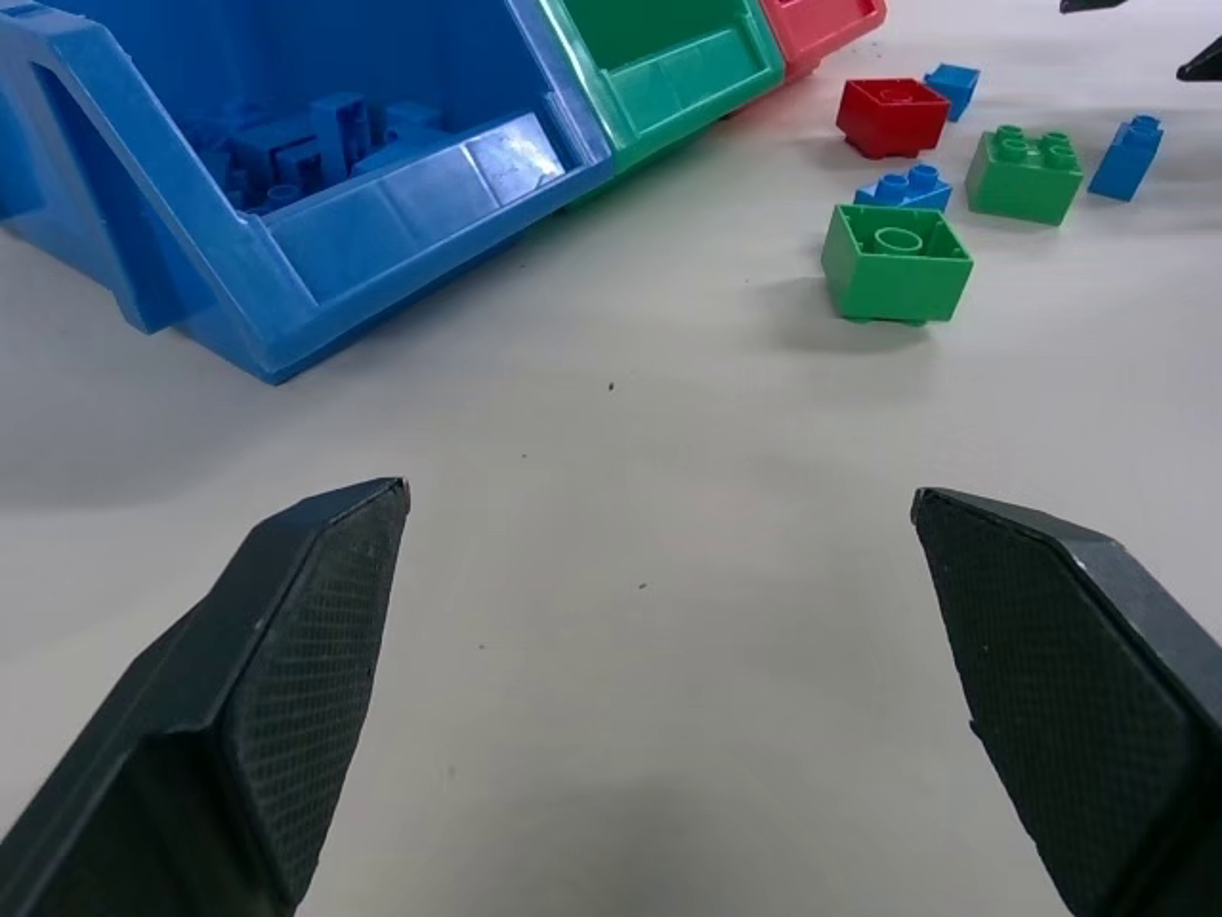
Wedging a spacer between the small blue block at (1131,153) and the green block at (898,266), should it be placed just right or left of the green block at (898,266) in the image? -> right
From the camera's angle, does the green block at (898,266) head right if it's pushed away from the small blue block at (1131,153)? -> no
